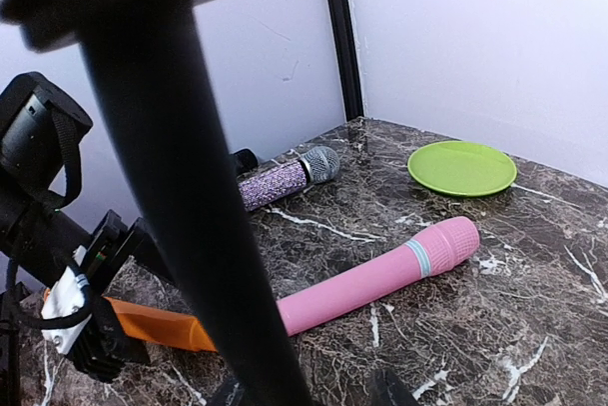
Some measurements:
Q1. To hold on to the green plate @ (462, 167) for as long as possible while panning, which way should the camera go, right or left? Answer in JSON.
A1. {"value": "right"}

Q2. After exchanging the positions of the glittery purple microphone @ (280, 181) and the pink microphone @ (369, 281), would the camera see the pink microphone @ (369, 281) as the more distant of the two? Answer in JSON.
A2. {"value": "yes"}

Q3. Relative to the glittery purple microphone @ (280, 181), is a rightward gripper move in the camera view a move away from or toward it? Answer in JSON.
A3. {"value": "away from"}

